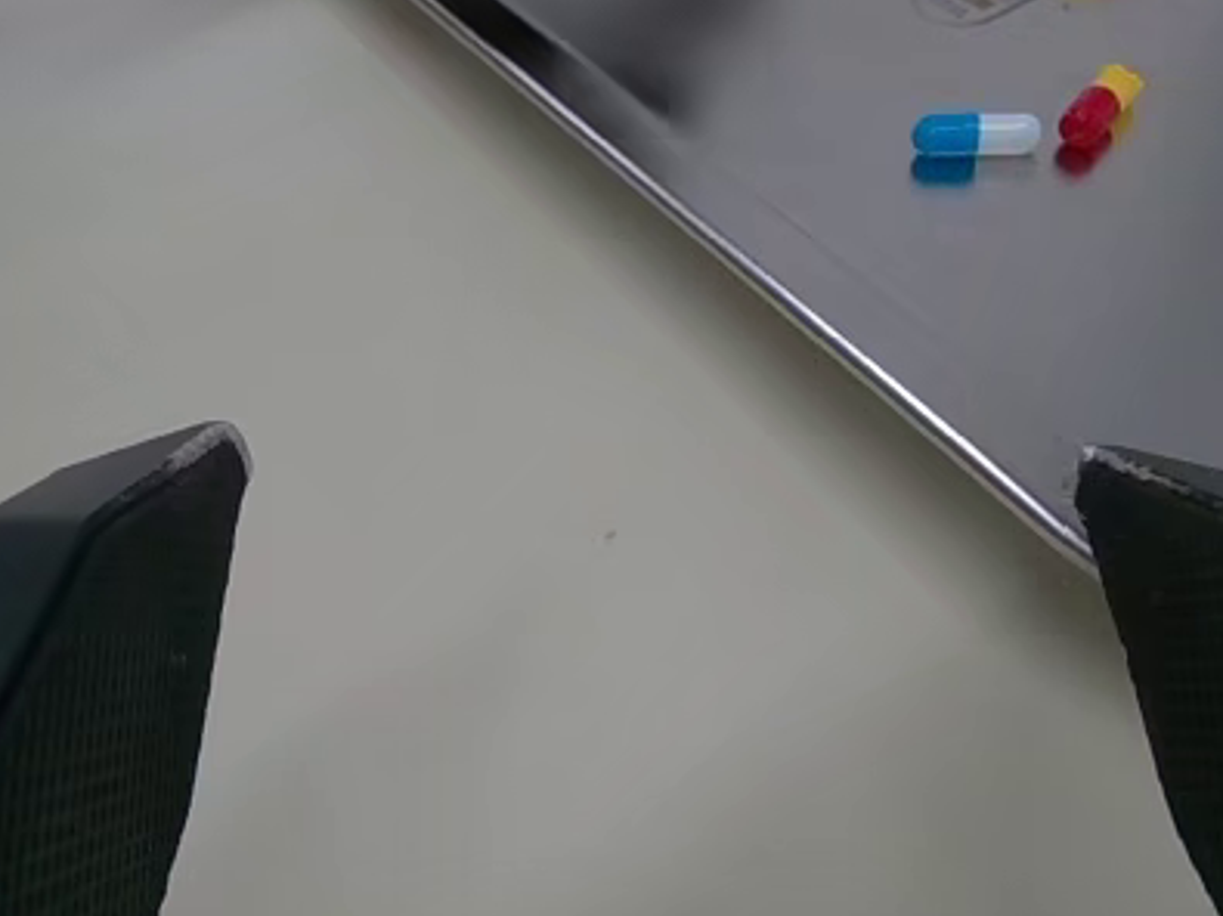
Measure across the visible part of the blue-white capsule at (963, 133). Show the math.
True span ≈ 2.2 cm
Endpoints: (914, 131), (1038, 137)
Span in pixels = √((1038 - 914)² + (137 - 131)²) = 124 px
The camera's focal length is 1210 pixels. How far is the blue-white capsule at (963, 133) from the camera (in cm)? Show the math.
Distance from the camera = focal length · true span / span in pixels = 1210 · 2.2 / 124 = 21.5 cm
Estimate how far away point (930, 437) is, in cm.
16.1
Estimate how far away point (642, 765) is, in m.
0.15
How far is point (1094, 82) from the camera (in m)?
0.21
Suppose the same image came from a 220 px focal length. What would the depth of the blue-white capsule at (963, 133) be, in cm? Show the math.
Distance from the camera = focal length · true span / span in pixels = 220 · 2.2 / 124 = 3.9 cm
